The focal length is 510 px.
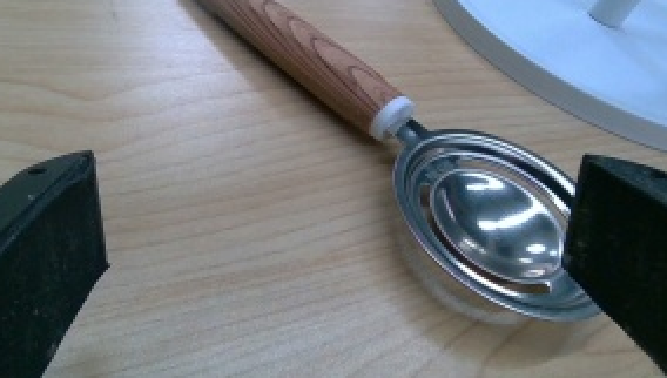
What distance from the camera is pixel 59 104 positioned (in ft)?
0.50

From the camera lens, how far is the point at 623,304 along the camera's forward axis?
3.70 inches

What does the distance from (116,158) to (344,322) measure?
0.08m

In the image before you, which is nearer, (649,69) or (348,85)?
(348,85)

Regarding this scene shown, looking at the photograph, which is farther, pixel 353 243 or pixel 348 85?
pixel 348 85

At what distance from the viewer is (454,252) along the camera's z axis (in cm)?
14.9

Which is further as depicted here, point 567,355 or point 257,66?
point 257,66

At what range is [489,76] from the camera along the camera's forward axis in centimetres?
24.5

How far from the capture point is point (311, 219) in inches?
6.06

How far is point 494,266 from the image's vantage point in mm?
149

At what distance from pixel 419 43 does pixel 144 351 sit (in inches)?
7.53

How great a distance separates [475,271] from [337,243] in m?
0.04

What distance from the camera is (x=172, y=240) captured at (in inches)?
5.27

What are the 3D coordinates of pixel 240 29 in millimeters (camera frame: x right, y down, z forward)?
(-37, -64, 199)

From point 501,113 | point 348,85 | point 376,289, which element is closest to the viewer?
point 376,289

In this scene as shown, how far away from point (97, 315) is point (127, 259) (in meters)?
0.02

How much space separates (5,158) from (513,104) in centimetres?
20.1

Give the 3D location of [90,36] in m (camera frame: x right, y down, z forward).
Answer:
(-0.090, -0.057, 0.179)

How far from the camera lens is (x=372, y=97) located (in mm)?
175

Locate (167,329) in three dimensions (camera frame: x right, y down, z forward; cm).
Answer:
(-3.9, 3.3, 11.8)

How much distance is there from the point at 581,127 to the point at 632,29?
12.0 cm

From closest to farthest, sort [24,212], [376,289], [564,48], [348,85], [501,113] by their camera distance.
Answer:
1. [24,212]
2. [376,289]
3. [348,85]
4. [501,113]
5. [564,48]

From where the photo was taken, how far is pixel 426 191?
6.33 inches
